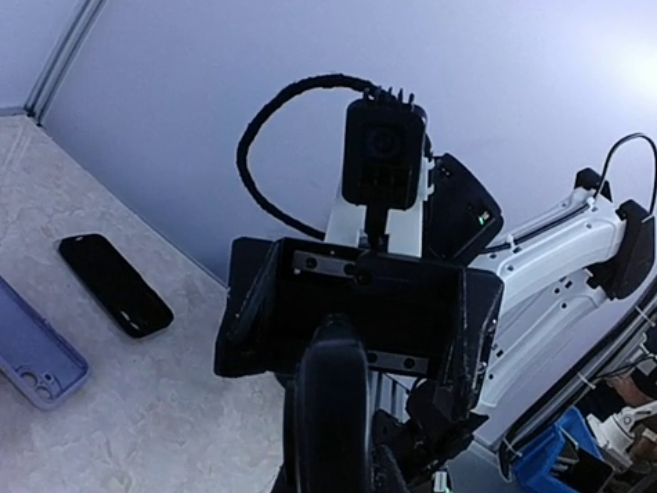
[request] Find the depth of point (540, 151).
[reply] 25.5 inches
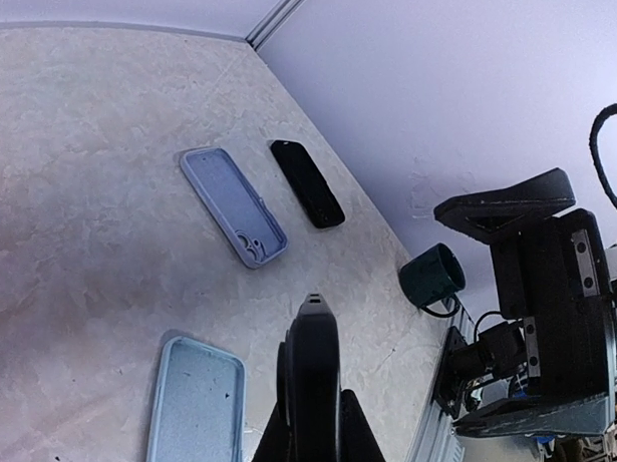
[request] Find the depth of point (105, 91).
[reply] 13.3 inches
